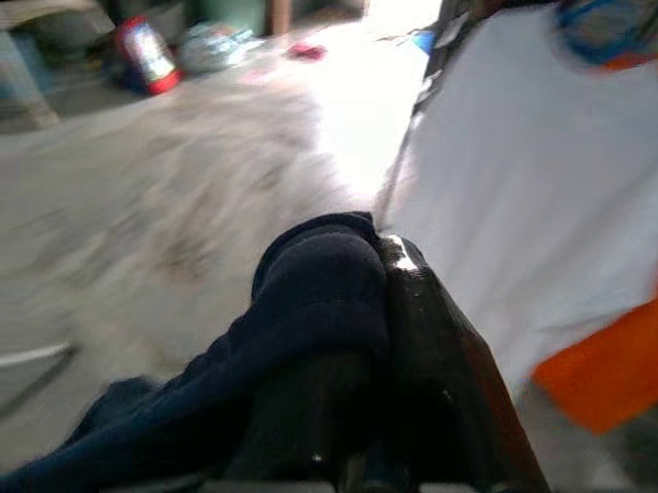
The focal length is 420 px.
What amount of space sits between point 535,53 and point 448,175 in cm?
23.6

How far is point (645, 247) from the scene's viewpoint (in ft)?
1.72

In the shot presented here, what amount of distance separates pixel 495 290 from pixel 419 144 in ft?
1.04

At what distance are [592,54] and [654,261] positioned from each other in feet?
0.94

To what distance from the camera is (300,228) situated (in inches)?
3.78

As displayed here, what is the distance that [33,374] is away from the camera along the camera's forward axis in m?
0.85

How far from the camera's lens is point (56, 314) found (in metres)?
0.95

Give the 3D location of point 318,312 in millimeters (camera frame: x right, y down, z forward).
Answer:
(-2, 10, 59)

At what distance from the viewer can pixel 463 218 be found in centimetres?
76.4

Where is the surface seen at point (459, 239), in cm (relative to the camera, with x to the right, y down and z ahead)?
(24.5, -0.4, 78.1)

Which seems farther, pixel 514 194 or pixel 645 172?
pixel 514 194

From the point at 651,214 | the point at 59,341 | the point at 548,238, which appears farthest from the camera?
the point at 59,341

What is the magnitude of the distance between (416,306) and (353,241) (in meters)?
0.02

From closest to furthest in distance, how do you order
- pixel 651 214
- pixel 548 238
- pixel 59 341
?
pixel 651 214 < pixel 548 238 < pixel 59 341

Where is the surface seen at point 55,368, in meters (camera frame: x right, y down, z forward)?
(-0.570, 0.263, 0.862)

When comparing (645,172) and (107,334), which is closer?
(645,172)

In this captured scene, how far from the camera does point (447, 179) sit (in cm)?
77.8

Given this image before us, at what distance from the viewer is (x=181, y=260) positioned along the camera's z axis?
1.12m

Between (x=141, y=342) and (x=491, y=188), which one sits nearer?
(x=491, y=188)

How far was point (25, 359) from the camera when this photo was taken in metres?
0.80

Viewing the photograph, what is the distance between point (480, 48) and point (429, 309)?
75.4 centimetres

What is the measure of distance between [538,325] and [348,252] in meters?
0.70

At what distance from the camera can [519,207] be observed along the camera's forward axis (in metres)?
0.67
